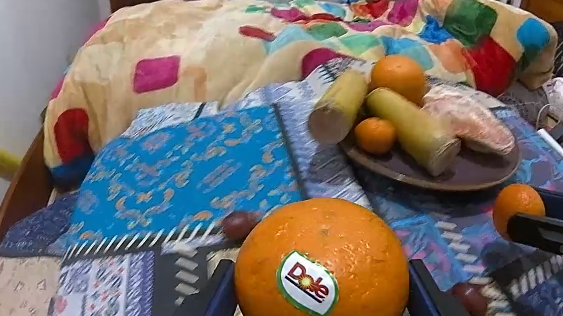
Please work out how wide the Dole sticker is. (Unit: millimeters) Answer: Approx. 21mm
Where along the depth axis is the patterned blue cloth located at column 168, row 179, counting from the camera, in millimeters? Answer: Approx. 240mm
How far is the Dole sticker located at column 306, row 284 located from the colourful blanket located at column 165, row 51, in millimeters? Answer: Approx. 587mm
